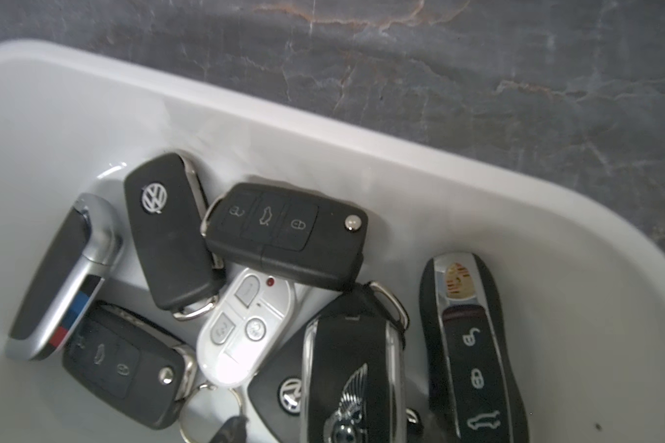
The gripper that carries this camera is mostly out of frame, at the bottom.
the badge-up car key at (81, 257) lateral offset from jaws:
4.3in to the left
the buttons-up car key at (474, 392) lateral offset from jaws:
1.8in to the right
tool-frame up/down offset to the badge-up car key at (81, 257):
0.6in up
depth to the badge-up car key at (81, 257):
5.6in
camera-to-buttons-up car key at (474, 392) distance:
4.4in
